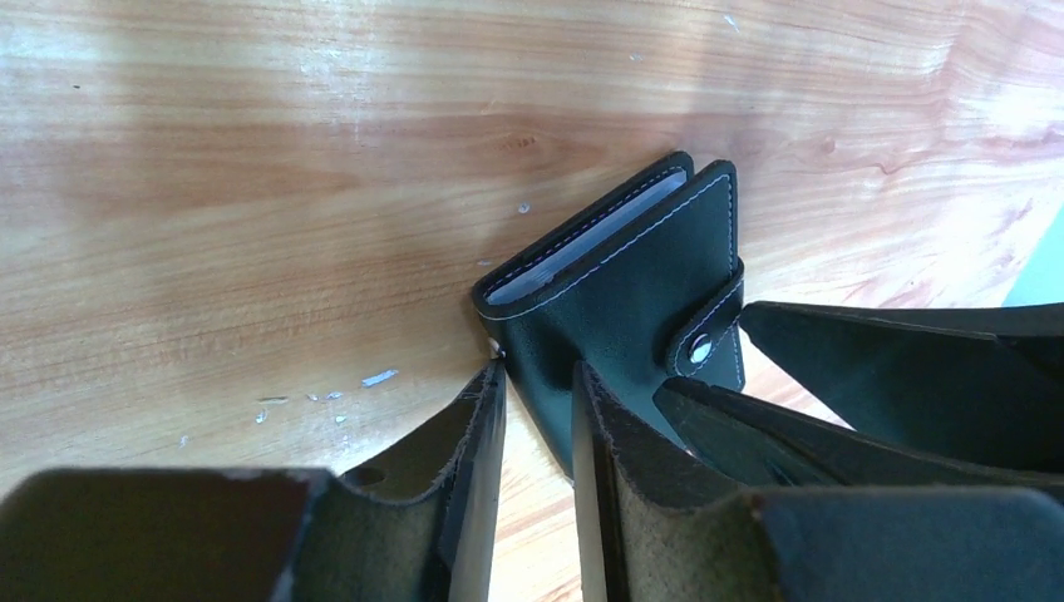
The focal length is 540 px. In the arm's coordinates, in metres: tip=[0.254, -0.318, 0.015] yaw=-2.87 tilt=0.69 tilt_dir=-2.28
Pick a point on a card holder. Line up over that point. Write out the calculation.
Card holder: pixel (619, 295)
Spot straight below the gripper: (536, 369)
Error right in the image ≈ 0.018 m
Error up in the image ≈ 0.023 m
Image right, in the arm's axes = (cos(yaw), sin(yaw)) = (cos(-2.87), sin(-2.87)) = (-0.963, -0.268)
Image up, in the arm's axes = (-sin(yaw), cos(yaw)) = (0.268, -0.963)
Move = error right · image right + error up · image up = 0.018 · (-0.963, -0.268) + 0.023 · (0.268, -0.963) = (-0.011, -0.027) m
Goal = tip + move = (0.254, -0.318) + (-0.011, -0.027) = (0.243, -0.345) m
Distance to move = √((-0.011)² + (-0.027)²) = 0.029 m
Lined up already (within 0.02 m)? 0.029 ≥ 0.02, so no
